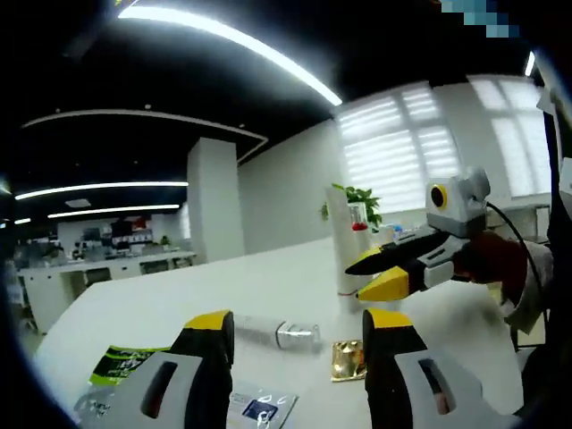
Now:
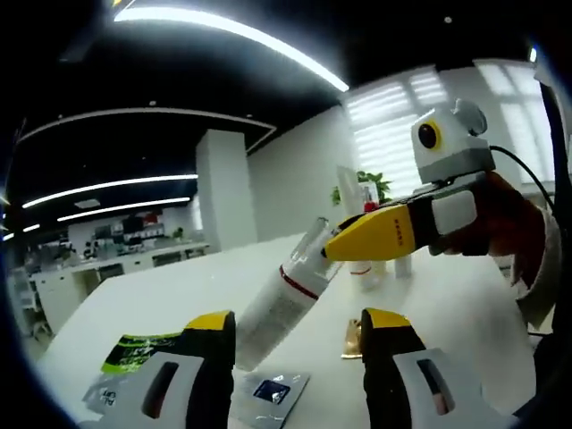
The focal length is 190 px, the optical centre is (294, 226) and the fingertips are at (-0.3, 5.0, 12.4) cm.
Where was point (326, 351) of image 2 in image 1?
[314, 374]
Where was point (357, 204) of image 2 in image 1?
[345, 225]
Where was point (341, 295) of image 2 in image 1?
[329, 314]
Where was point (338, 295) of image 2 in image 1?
[325, 314]
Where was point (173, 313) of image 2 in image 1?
[161, 326]
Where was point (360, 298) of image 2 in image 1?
[347, 319]
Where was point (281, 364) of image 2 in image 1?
[269, 386]
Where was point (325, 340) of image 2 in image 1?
[312, 364]
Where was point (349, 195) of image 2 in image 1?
[339, 216]
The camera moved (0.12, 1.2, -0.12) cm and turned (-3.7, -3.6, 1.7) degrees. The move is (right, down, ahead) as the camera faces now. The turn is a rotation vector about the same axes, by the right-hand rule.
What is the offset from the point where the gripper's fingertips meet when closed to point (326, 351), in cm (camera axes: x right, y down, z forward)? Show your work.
Same point in image 1: (314, 374)
Lens distortion: too large to triangulate
Depth ~ 14.6 cm
Right of the camera ~ 2.9 cm
Down from the camera ~ 11.6 cm
From the fingertips = (right, down, depth) - fingertips = (2.9, 11.6, 14.6) - (-0.3, 5.0, 12.4) = (3.2, 6.6, 2.2) cm
If I closed now, would that point be between the fingertips? no
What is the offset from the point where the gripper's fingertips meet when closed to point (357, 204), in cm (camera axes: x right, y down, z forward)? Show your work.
Same point in image 1: (345, 225)
Lens distortion: small
Corrected for the turn = (345, 225) rotated by (3.7, 3.6, -1.7) degrees = (358, 211)
Disparity in y = 211 - 204 = 7 px, too small to triangulate
Depth ~ 25.5 cm
Right of the camera ~ 8.7 cm
Down from the camera ~ -3.1 cm
From the fingertips = (right, down, depth) - fingertips = (8.7, -3.1, 25.5) - (-0.3, 5.0, 12.4) = (9.0, -8.1, 13.1) cm
If I closed now, would that point be between the fingertips? no
